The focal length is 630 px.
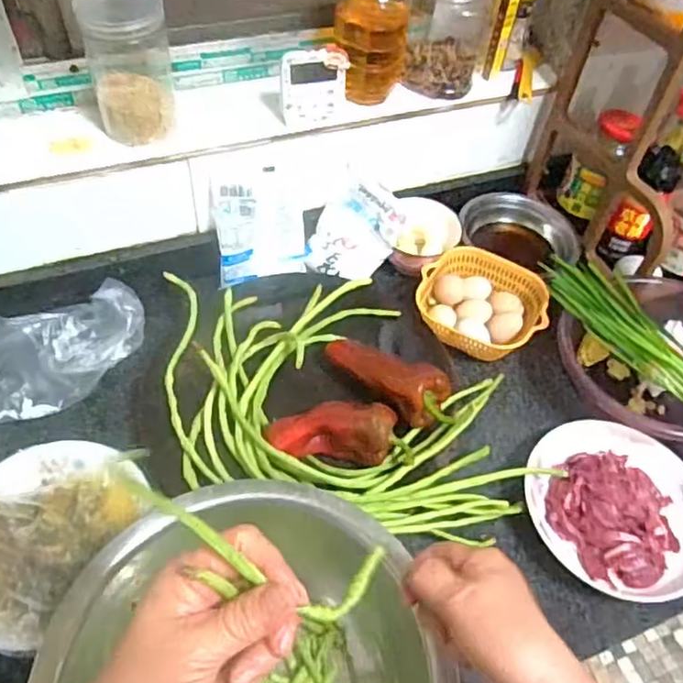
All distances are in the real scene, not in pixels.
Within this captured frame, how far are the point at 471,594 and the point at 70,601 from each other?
309mm

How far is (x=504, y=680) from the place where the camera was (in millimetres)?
362

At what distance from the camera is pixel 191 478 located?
60.5 centimetres

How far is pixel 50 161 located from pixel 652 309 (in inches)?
29.22

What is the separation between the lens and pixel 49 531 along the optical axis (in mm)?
556

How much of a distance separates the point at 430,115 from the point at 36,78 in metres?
0.464

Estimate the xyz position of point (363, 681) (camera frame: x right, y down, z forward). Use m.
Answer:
(0.018, 0.285, 0.536)

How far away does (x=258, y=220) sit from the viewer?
76.0cm

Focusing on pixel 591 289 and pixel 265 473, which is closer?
pixel 265 473

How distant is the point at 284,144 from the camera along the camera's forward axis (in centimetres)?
72.9

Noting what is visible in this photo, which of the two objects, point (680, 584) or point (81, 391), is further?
point (81, 391)

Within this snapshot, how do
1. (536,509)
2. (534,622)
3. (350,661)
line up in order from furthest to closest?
(536,509) > (350,661) > (534,622)

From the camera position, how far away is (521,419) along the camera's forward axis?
0.726 metres

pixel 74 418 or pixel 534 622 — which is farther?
pixel 74 418

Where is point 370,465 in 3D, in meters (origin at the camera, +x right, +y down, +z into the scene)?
(0.029, 0.120, 0.617)

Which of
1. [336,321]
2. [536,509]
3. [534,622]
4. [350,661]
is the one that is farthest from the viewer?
[336,321]

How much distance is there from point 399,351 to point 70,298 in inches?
16.03

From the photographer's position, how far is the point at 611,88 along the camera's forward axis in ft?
2.834

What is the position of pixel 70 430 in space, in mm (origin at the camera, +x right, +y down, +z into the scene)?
(-294, 96, 683)

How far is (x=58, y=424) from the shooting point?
2.242ft

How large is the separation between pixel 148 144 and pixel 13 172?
142 mm

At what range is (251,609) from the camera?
30.8 cm

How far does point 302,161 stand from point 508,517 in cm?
46.5
